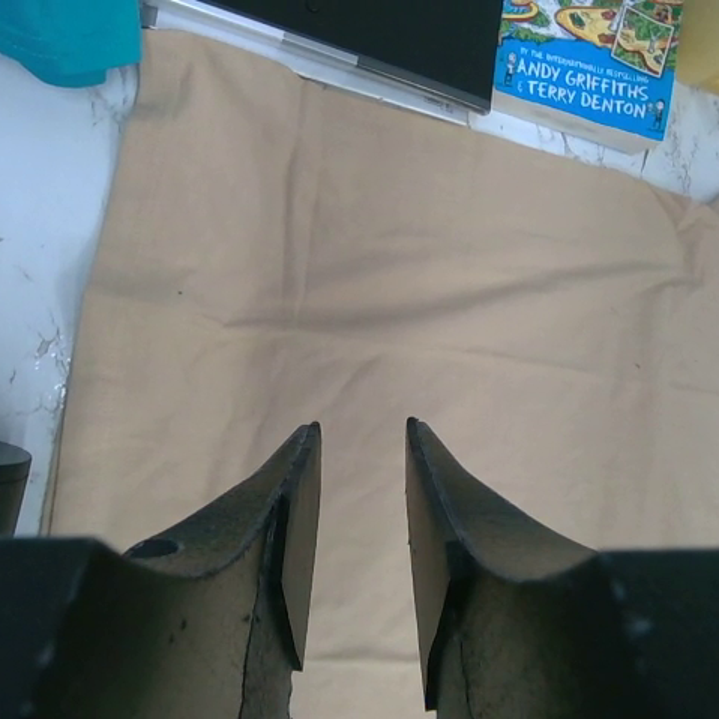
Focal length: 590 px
**Question:** For a grab at the centre of this view, which way should the robot correct to get the teal cloth at pixel (66, 41), right or left?
**Answer:** left

**Question:** Turning the camera which way, right or left, would fail to move the teal cloth at pixel (66, 41) toward the centre of the frame?
**Answer:** right

